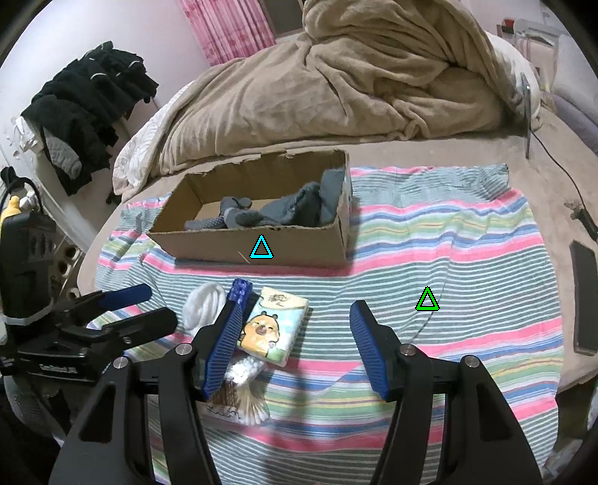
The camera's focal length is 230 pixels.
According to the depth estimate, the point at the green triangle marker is 171 millimetres from the camera.
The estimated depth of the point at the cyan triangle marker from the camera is 226 millimetres.
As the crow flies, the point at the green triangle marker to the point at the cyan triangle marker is 164 millimetres.
